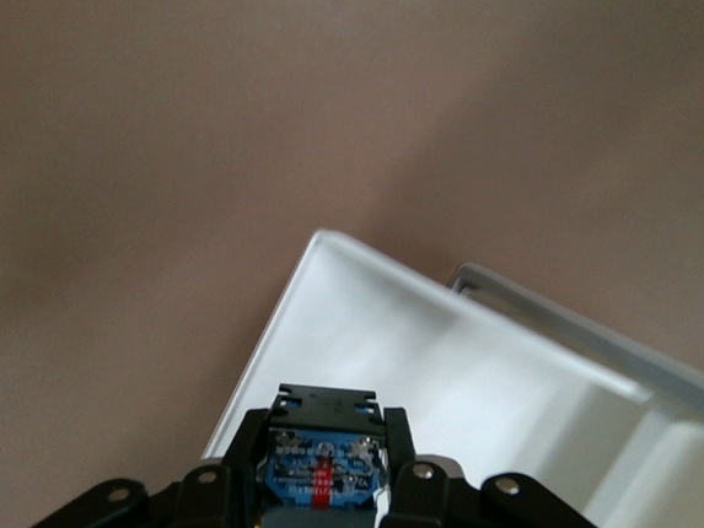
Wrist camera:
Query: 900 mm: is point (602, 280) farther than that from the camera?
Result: no
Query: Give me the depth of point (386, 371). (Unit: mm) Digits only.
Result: 356
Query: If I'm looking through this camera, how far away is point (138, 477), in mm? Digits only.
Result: 393
